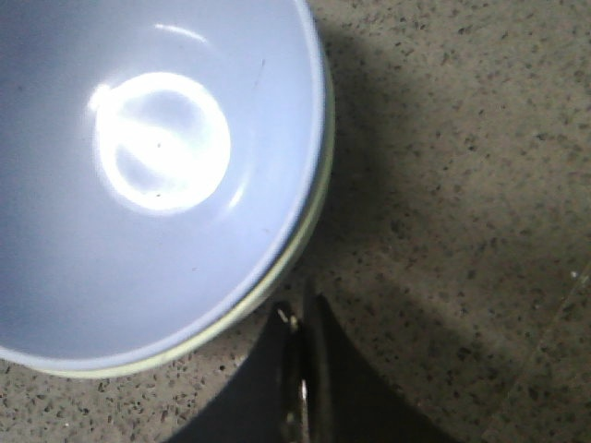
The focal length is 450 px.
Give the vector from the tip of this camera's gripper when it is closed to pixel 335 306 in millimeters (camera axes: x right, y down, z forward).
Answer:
(12, 1, 38)

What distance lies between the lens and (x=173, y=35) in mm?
166

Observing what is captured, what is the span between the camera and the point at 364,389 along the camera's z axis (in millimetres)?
75

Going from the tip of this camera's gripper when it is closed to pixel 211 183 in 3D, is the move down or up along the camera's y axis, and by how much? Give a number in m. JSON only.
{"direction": "up", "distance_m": 0.042}

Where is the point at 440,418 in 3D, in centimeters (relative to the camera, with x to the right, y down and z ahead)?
(4.3, 6.3, 13.9)

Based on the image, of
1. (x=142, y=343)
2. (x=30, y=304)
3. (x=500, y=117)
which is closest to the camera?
(x=142, y=343)

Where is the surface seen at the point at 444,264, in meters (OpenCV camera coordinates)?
(0.048, 0.017, 0.150)

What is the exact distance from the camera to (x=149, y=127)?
0.175 metres

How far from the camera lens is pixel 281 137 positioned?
13.9 cm

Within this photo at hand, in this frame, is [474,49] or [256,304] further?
[474,49]

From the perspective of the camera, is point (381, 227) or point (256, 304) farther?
point (381, 227)

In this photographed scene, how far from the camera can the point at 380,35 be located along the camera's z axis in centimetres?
17.7

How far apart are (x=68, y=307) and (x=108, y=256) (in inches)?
0.98

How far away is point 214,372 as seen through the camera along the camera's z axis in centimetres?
16.0

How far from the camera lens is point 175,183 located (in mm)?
169

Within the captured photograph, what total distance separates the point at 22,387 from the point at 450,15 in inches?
8.61

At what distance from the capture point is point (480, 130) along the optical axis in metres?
0.157

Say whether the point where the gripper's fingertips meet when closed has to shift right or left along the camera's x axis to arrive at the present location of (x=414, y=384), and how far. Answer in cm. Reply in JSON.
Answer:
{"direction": "right", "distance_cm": 3.6}

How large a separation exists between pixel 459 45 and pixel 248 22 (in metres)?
0.079

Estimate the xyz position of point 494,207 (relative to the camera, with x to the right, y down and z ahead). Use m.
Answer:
(0.065, -0.002, 0.150)

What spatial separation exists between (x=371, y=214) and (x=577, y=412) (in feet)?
0.274

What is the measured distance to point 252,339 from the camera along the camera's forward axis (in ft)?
0.524

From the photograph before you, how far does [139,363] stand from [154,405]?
6.4 cm

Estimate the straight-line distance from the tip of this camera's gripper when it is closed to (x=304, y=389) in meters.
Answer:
0.016

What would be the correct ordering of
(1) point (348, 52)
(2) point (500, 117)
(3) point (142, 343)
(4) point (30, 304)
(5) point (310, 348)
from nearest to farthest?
(5) point (310, 348) → (3) point (142, 343) → (4) point (30, 304) → (2) point (500, 117) → (1) point (348, 52)

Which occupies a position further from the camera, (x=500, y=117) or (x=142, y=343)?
(x=500, y=117)

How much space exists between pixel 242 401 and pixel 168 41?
139 mm
